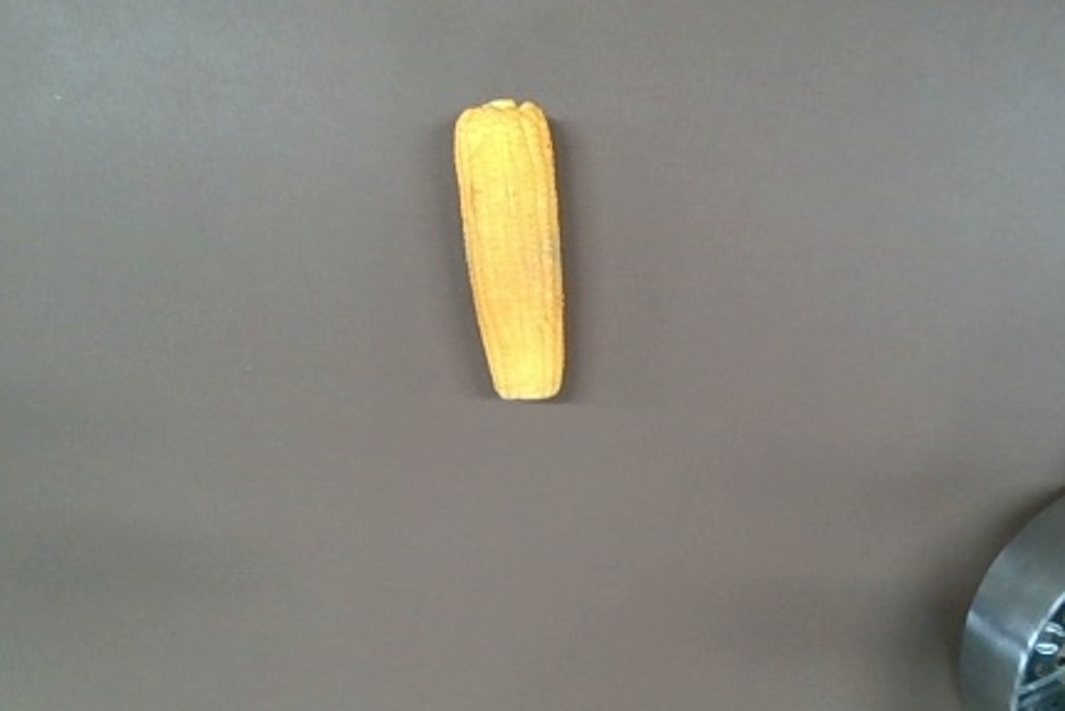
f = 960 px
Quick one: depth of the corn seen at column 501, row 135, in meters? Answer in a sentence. The corn seen at column 501, row 135 has a depth from the camera of 0.48m.
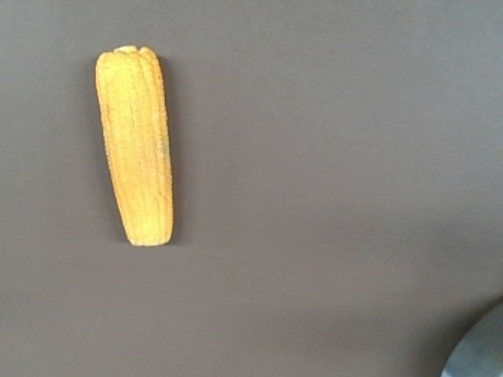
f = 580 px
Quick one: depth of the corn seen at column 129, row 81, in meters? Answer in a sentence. The corn seen at column 129, row 81 has a depth from the camera of 0.43m.
